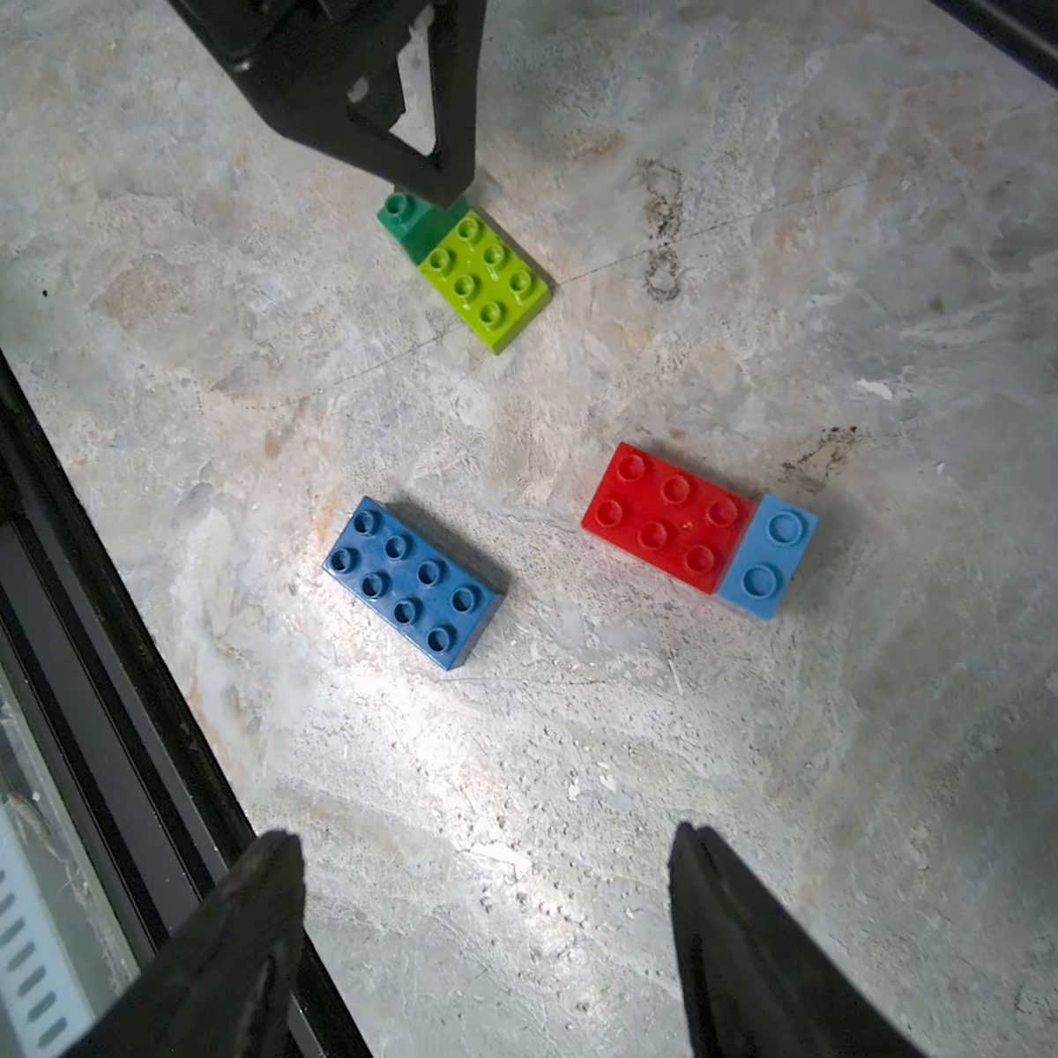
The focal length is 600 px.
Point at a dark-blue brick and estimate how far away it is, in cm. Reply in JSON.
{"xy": [412, 581], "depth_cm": 21.5}
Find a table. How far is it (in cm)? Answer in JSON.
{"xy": [987, 368], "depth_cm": 19.1}
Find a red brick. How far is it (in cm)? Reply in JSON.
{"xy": [665, 518], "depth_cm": 19.5}
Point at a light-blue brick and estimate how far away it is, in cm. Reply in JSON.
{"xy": [768, 555], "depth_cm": 17.0}
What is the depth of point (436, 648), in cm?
20.9
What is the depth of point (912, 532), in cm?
19.2
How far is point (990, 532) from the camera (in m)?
0.187
